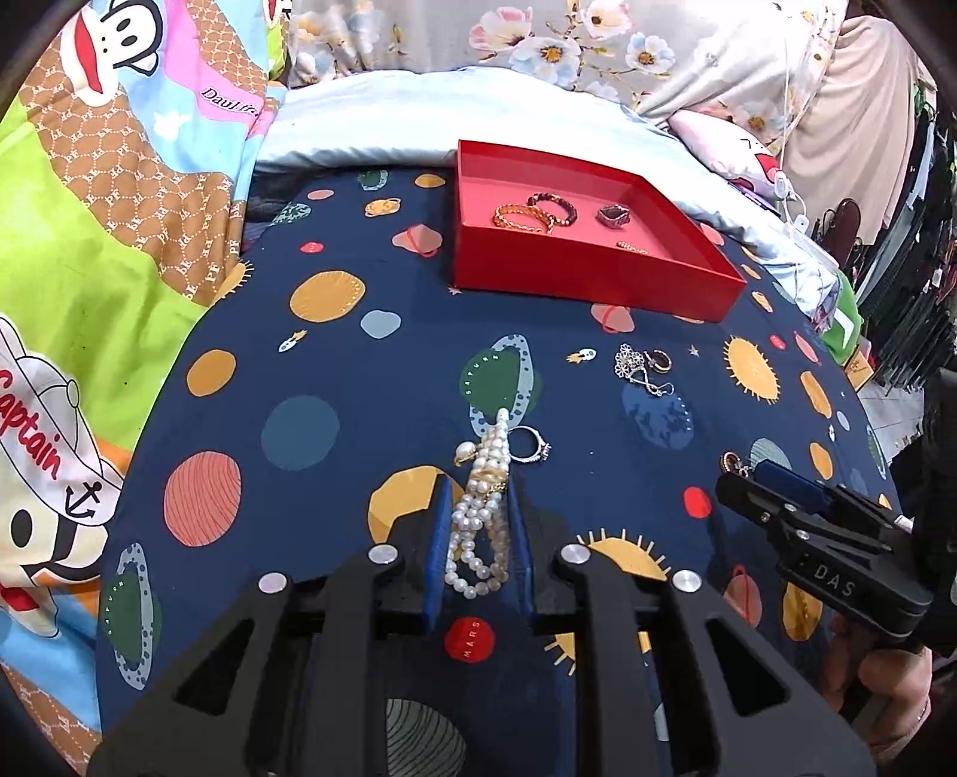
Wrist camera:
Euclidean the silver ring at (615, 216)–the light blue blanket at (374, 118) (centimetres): 38
